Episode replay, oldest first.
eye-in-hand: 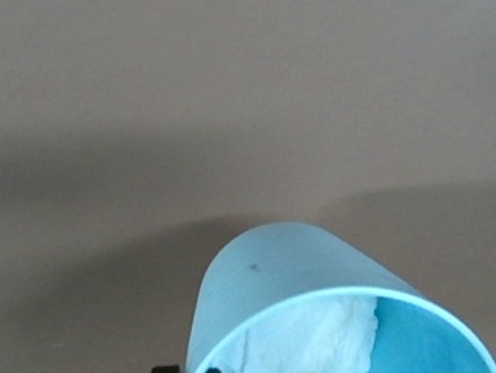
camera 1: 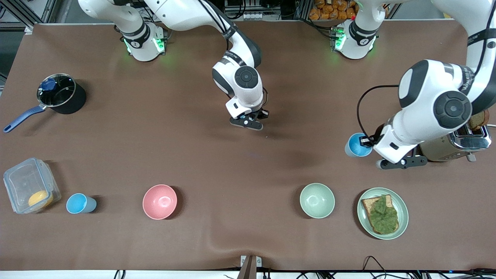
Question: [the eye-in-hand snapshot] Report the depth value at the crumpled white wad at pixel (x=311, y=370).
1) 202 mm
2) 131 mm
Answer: 1)

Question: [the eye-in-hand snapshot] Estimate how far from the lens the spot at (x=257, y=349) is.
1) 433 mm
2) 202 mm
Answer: 2)

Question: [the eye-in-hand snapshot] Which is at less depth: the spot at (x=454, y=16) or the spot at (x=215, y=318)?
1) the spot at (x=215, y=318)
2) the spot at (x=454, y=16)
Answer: 1)

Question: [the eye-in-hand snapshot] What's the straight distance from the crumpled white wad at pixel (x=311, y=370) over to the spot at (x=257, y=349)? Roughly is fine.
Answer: 18 mm.

